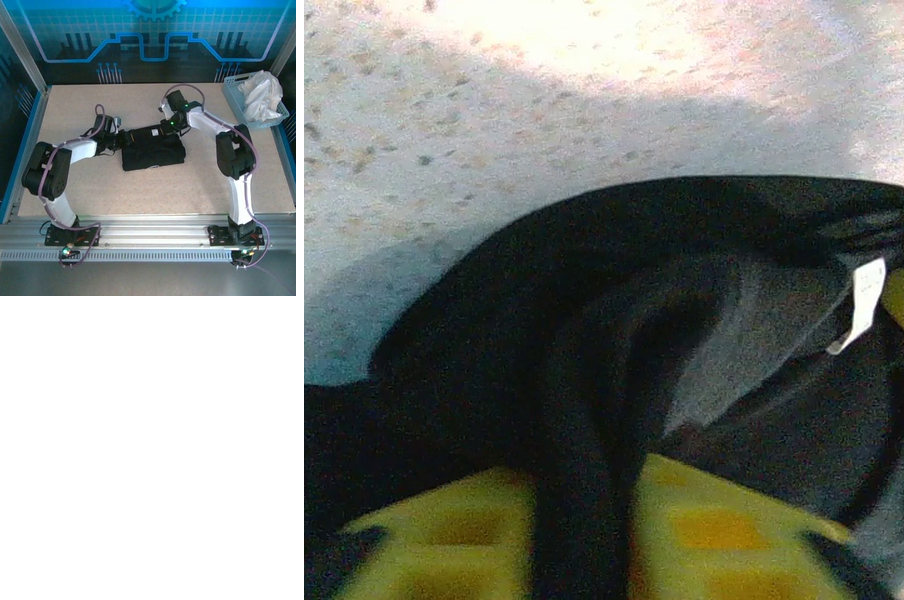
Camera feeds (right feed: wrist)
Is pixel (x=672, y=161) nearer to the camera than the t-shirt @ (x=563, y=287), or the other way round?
That's the t-shirt @ (x=563, y=287).
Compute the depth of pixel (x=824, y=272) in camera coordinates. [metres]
Pixel (x=824, y=272) sits about 0.137 m away.
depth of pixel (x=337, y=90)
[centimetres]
The depth is 10.7 cm.
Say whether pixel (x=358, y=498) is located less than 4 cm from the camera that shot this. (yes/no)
No.
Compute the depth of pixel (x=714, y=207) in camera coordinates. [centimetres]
About 14.2 cm from the camera.
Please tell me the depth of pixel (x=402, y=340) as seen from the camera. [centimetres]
The depth is 11.2 cm.
